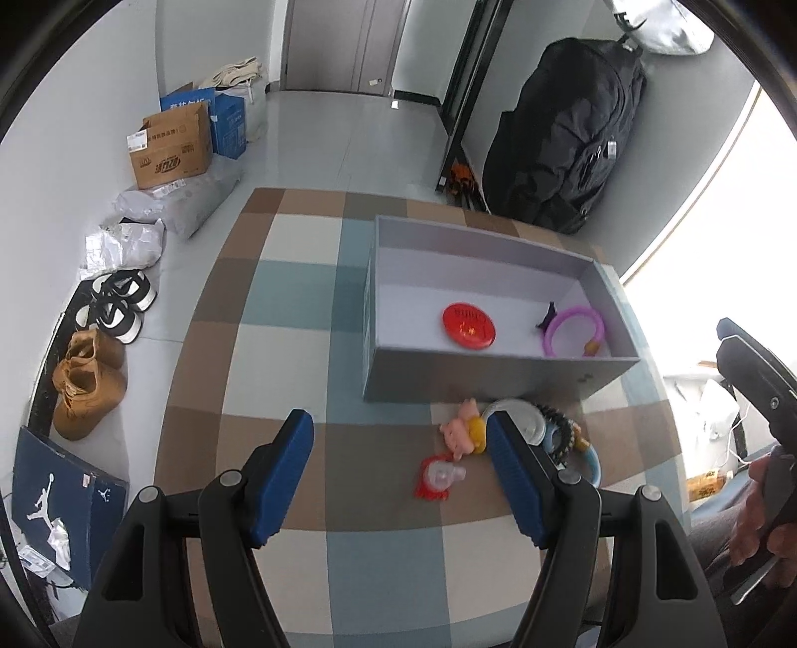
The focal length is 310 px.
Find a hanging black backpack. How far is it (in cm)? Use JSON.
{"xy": [558, 135], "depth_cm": 35.7}
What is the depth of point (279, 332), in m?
0.193
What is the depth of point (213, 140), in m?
0.801
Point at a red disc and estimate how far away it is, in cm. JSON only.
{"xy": [469, 324], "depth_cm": 22.0}
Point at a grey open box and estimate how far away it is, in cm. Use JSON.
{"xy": [449, 372], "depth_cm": 15.1}
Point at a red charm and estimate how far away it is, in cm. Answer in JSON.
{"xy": [439, 477], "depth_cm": 15.0}
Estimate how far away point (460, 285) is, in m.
0.237
